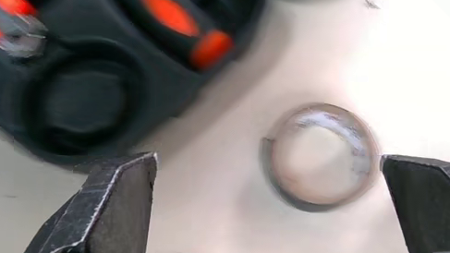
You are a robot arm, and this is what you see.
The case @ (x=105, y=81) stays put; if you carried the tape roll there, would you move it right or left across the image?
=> Left
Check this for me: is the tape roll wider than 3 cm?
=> Yes
